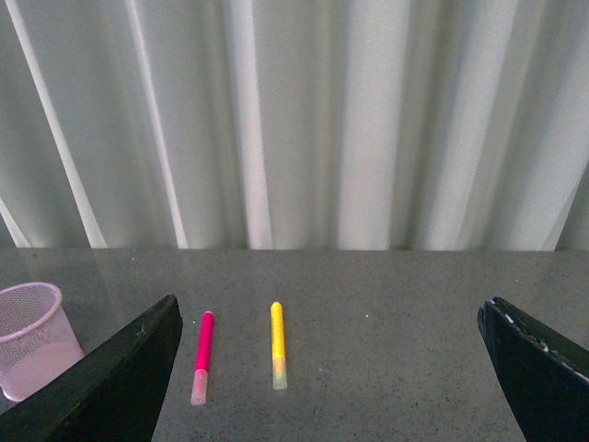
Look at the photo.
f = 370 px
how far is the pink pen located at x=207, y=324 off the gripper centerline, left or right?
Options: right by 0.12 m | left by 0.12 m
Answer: left by 0.12 m
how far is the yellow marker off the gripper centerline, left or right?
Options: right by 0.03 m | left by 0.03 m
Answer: left by 0.03 m
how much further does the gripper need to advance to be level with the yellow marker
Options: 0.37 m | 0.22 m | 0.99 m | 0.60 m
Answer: 0.22 m
